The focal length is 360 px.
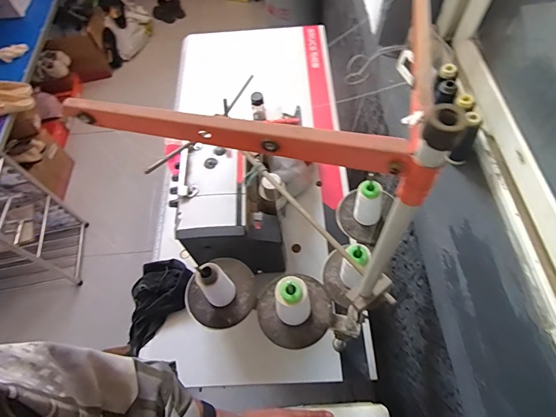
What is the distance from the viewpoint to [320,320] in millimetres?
602

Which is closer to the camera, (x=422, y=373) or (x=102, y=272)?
(x=422, y=373)

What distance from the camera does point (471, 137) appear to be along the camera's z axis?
724mm

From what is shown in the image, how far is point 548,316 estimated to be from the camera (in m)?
0.579

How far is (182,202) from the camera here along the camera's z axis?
0.733 metres

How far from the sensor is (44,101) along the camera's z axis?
2219mm

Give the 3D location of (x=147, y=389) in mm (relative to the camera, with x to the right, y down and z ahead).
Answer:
(-161, 223, 441)

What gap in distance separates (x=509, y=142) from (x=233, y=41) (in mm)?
1006

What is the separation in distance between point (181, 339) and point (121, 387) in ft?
1.495

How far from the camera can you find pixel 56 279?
181.6 cm

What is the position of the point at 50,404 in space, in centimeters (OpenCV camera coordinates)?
(-18.9, 16.2, 29.7)

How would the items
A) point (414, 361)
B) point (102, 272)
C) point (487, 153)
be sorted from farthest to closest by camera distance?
point (102, 272) → point (414, 361) → point (487, 153)

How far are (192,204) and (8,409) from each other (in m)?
0.480

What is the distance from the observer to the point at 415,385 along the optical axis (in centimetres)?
92.5

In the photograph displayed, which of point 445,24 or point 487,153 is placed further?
point 445,24

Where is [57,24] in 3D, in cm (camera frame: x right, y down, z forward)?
(-129.3, -107.7, 210.2)

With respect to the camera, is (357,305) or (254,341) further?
(254,341)

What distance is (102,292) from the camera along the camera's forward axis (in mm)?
1869

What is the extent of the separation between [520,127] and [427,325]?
17.92 inches

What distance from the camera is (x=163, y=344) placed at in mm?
840

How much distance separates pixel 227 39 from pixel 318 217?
789 mm

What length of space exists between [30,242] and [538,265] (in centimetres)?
178.1

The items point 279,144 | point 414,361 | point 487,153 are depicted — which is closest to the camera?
point 279,144
